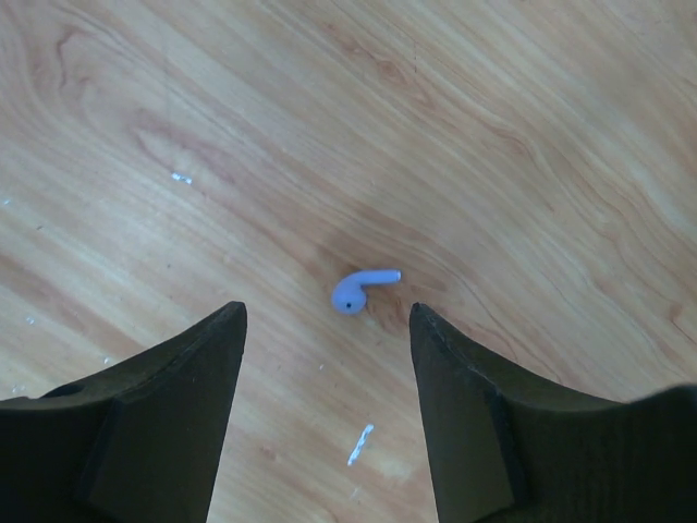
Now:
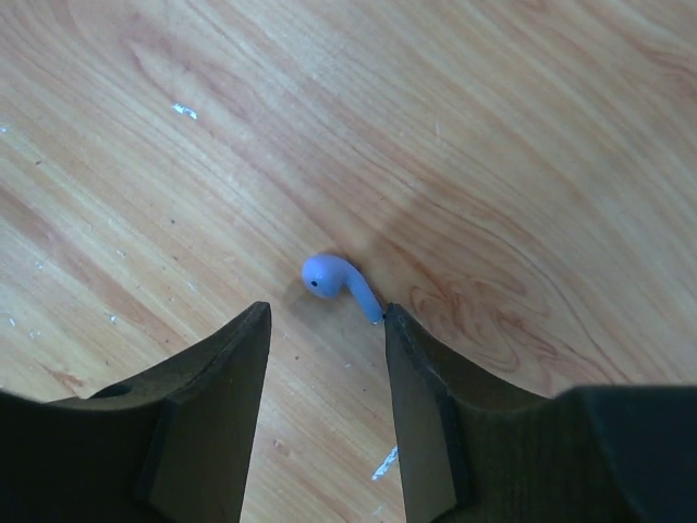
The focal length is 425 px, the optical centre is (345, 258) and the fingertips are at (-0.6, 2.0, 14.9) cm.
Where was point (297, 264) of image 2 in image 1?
[276, 289]
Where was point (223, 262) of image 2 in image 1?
[214, 294]
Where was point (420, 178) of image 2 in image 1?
[364, 214]
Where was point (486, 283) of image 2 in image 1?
[418, 286]
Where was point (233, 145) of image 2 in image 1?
[222, 202]
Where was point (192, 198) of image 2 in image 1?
[186, 246]
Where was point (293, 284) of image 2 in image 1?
[274, 305]
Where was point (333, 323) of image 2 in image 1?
[307, 332]
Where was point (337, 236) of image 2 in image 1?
[306, 264]
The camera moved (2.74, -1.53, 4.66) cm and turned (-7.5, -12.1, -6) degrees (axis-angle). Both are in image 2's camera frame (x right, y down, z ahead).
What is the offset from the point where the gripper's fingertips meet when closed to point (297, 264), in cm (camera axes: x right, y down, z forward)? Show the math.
In image 1: (276, 289)
Lens distortion: small
Without the rotation = (276, 289) rotated by (7.5, 12.1, 6) degrees = (366, 231)
Parallax in x = 366 - 297 = 69 px
Pixels from centre = 366 - 345 = 21 px
Depth = (focal length * move right - pixels from centre * move ahead) / parallax = (425 * 2.74 - 21 * 4.66) / 69 = (1164.5 - 97.86) / 69 = 1066.64 / 69 = 15.5 cm
Right of the camera = (x - centre x) * depth / focal length = (297 - 345) * 15.5 / 425 = -1.8 cm
Down from the camera = (y - centre y) * depth / focal length = (264 - 258) * 15.5 / 425 = 0.2 cm
From the fingertips = (right, down, depth) - fingertips = (-1.8, 0.2, 15.5) - (-0.6, 2.0, 14.9) = (-1.2, -1.8, 0.6) cm
Would closing now pinch that exact spot? no
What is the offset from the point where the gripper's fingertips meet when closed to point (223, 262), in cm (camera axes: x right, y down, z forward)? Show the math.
In image 1: (214, 294)
Lens distortion: small
Without the rotation = (214, 294) rotated by (7.5, 12.1, 6) degrees = (308, 229)
Parallax in x = 308 - 223 = 85 px
Pixels from centre = 308 - 345 = -37 px
Depth = (focal length * move right - pixels from centre * move ahead) / parallax = (425 * 2.74 - (-37) * 4.66) / 85 = (1164.5 - (-172.42)) / 85 = 1336.92 / 85 = 15.7 cm
Right of the camera = (x - centre x) * depth / focal length = (223 - 345) * 15.7 / 425 = -4.5 cm
Down from the camera = (y - centre y) * depth / focal length = (262 - 258) * 15.7 / 425 = 0.1 cm
From the fingertips = (right, down, depth) - fingertips = (-4.5, 0.1, 15.7) - (-0.6, 2.0, 14.9) = (-3.9, -1.9, 0.8) cm
Would closing now pinch that exact spot? no
